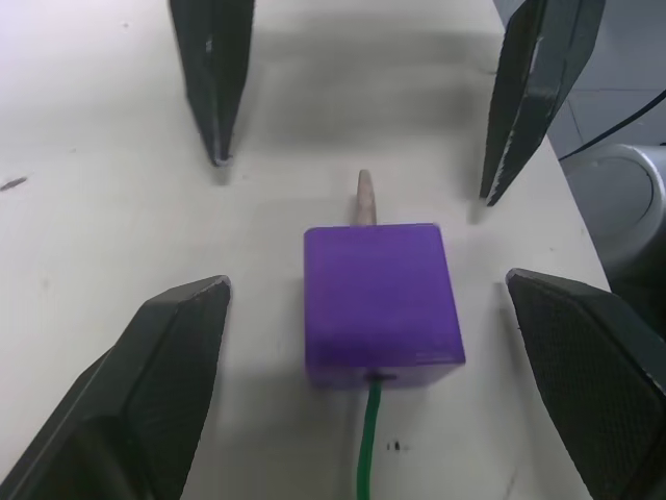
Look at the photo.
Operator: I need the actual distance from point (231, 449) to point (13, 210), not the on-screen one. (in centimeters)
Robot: Going straight from point (231, 449) to point (13, 210) covers 9.6 cm.
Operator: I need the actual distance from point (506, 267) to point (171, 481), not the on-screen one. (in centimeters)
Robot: Going straight from point (506, 267) to point (171, 481) covers 9.3 cm.
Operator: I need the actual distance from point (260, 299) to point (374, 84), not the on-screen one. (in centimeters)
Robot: Going straight from point (260, 299) to point (374, 84) covers 8.6 cm.
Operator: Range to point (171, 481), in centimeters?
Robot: Along the camera's viewing axis, point (171, 481) is 6.5 cm out.
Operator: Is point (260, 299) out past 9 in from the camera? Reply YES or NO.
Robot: NO
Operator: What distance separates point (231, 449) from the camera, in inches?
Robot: Along the camera's viewing axis, point (231, 449) is 3.6 in out.
